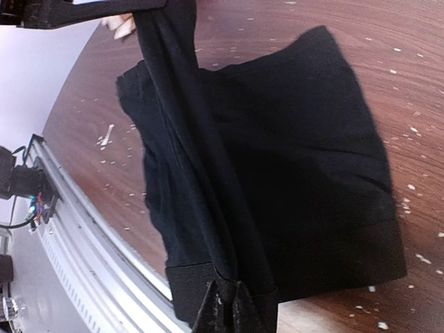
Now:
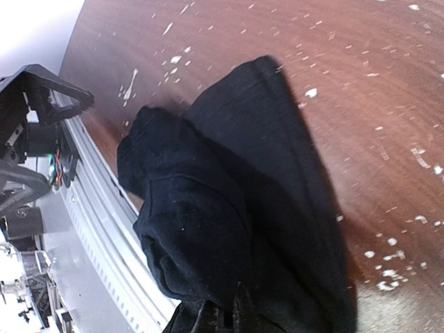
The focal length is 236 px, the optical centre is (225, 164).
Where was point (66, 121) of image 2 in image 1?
[48, 169]
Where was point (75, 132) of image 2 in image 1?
[57, 177]
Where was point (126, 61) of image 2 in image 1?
[104, 119]
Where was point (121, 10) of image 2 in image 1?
[102, 83]
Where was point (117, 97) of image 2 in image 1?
[96, 144]
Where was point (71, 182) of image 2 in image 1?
[50, 218]
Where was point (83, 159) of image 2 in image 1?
[64, 198]
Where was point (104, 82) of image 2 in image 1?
[86, 135]
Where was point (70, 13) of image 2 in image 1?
[56, 81]
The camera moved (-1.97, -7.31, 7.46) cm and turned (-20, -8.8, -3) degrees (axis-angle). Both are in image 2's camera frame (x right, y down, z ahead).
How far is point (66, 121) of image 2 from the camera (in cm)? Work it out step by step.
Same point in image 1: (48, 169)
Lens distortion: too large to triangulate
Depth ≈ 34.2 cm
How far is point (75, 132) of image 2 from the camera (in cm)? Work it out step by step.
Same point in image 1: (57, 177)
Lens distortion: too large to triangulate
Depth ≈ 30.9 cm
